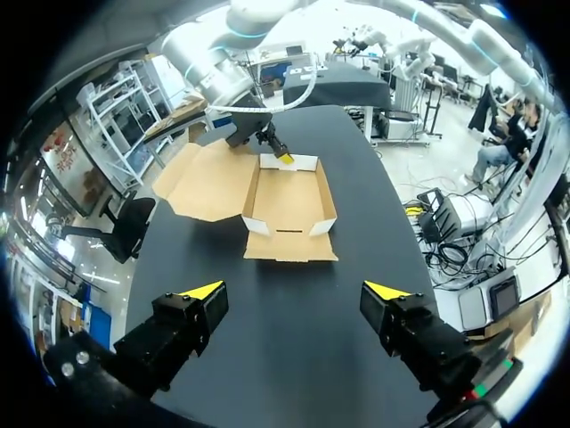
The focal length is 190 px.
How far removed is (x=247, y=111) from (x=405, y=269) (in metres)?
0.410

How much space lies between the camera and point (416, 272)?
10.68 inches

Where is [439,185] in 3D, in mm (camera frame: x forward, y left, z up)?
(1259, -1293, 312)

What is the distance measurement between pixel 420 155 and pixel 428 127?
57.0 centimetres

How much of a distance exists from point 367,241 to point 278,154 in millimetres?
266

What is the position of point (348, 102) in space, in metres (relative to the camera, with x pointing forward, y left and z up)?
(1.038, -0.375, 0.796)

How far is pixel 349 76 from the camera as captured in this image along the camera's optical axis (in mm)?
1030

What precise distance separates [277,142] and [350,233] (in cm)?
24.9

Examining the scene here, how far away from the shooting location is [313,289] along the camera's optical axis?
11.66 inches

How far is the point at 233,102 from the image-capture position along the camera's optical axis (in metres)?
0.301

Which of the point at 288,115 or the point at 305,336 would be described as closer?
the point at 305,336

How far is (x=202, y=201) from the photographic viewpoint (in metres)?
0.281

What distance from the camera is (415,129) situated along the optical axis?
1386mm

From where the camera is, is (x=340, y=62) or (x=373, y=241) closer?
(x=373, y=241)

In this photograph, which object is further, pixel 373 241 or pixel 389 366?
pixel 373 241

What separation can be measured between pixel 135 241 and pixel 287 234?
4.552 feet

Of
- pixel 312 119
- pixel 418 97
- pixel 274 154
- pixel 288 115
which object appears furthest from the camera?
pixel 418 97

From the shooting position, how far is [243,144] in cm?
40.3

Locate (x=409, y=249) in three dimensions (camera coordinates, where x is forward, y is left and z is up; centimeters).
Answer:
(29.9, -21.7, -5.4)

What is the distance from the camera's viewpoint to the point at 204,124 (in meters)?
1.843

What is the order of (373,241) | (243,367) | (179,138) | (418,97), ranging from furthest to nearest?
(179,138)
(418,97)
(373,241)
(243,367)

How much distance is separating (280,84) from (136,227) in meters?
3.736

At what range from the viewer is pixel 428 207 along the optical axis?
108.3 centimetres
